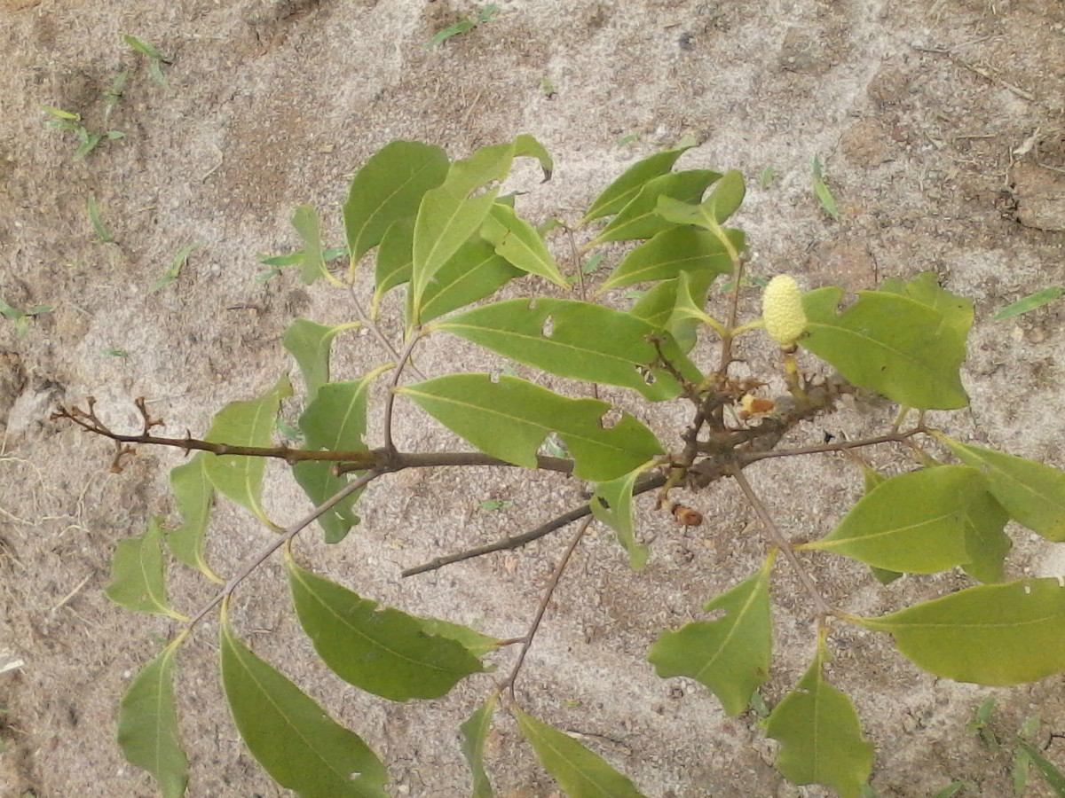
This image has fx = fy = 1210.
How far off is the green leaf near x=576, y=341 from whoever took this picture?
Roughly 38.5cm from the viewpoint.
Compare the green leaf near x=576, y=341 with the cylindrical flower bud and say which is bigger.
The green leaf, I'd say.
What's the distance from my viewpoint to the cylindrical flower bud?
Maybe 34.6cm.
